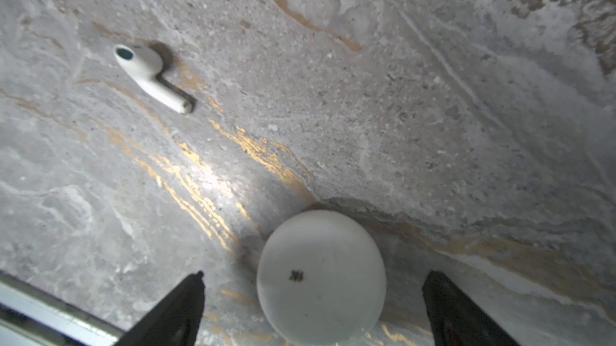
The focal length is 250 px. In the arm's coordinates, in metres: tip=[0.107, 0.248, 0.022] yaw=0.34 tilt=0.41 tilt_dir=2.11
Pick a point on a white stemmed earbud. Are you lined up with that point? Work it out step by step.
White stemmed earbud: at (138, 60)
Going straight down, the gripper lands at: (312, 288)
Error right in the picture ~ -0.066 m
Error up in the picture ~ 0.081 m
Picture right, in the arm's axes = (cos(yaw), sin(yaw)) = (cos(0.34), sin(0.34)) = (0.943, 0.333)
Picture up, in the arm's axes = (-sin(yaw), cos(yaw)) = (-0.333, 0.943)
Move = error right * picture right + error up * picture up = -0.066 * (0.943, 0.333) + 0.081 * (-0.333, 0.943) = (-0.089, 0.054) m
Target = tip + move = (0.107, 0.248) + (-0.089, 0.054) = (0.018, 0.302) m
Distance to move = sqrt((-0.089)**2 + 0.054**2) = 0.104 m
Lined up (within 0.02 m)? 0.104 >= 0.02, so no
